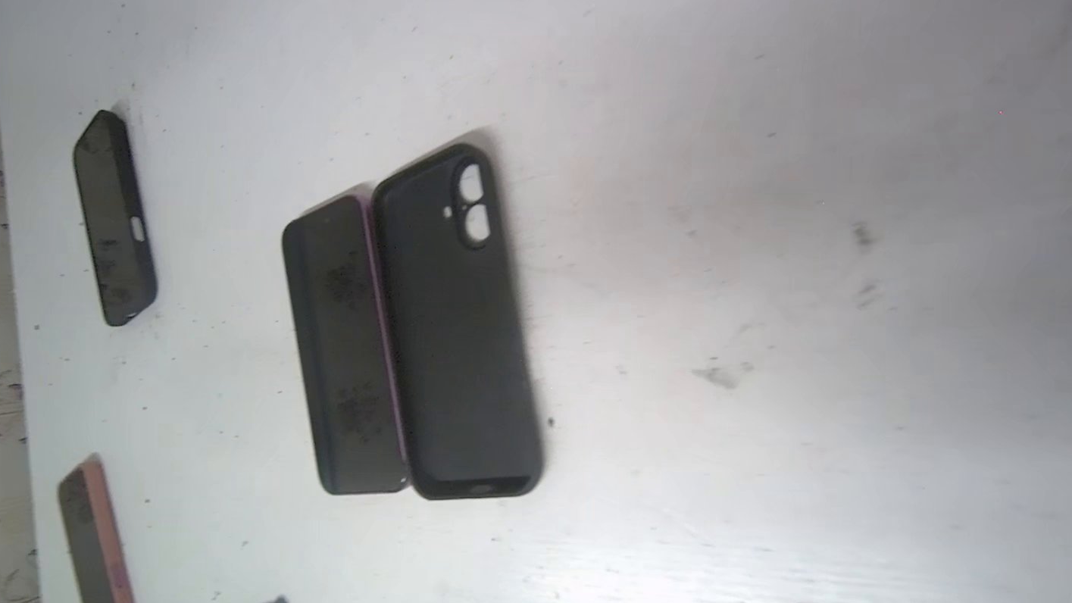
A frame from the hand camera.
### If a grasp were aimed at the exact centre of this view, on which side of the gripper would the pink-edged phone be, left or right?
left

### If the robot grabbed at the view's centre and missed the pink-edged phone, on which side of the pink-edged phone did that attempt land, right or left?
right

